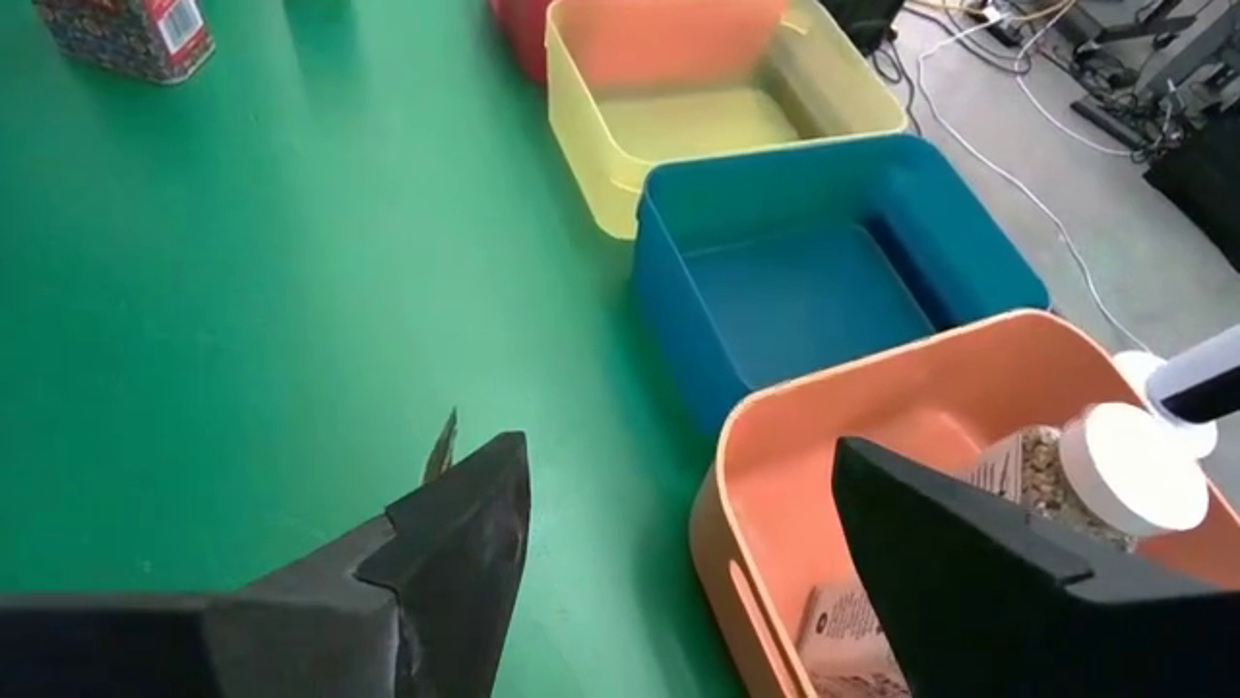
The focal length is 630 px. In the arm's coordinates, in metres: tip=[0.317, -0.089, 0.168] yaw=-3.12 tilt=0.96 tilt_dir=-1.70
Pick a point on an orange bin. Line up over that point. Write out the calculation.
Orange bin: pixel (1004, 375)
Going straight down, the gripper lands at: (567, 629)
Error right in the image ≈ 0.206 m
Error up in the image ≈ 0.116 m
Image right, in the arm's axes = (cos(yaw), sin(yaw)) = (cos(-3.12), sin(-3.12)) = (-1.000, -0.022)
Image up, in the arm's axes = (-sin(yaw), cos(yaw)) = (0.022, -1.000)
Move = error right * image right + error up * image up = 0.206 * (-1.000, -0.022) + 0.116 * (0.022, -1.000) = (-0.203, -0.121) m
New position = tip + move = (0.317, -0.089) + (-0.203, -0.121) = (0.114, -0.210) m
Distance to move = sqrt((-0.203)^2 + (-0.121)^2) = 0.236 m
Already lined up (within 0.02 m)? 0.236 >= 0.02, so no
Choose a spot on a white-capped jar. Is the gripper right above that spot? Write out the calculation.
White-capped jar: pixel (1105, 474)
Going straight down, the gripper lands at: (567, 629)
Error right in the image ≈ 0.165 m
Error up in the image ≈ 0.035 m
Image right, in the arm's axes = (cos(yaw), sin(yaw)) = (cos(-3.12), sin(-3.12)) = (-1.000, -0.022)
Image up, in the arm's axes = (-sin(yaw), cos(yaw)) = (0.022, -1.000)
Move = error right * image right + error up * image up = 0.165 * (-1.000, -0.022) + 0.035 * (0.022, -1.000) = (-0.164, -0.039) m
New position = tip + move = (0.317, -0.089) + (-0.164, -0.039) = (0.153, -0.128) m
Distance to move = sqrt((-0.164)^2 + (-0.039)^2) = 0.169 m
Lined up (within 0.02 m)? 0.169 >= 0.02, so no
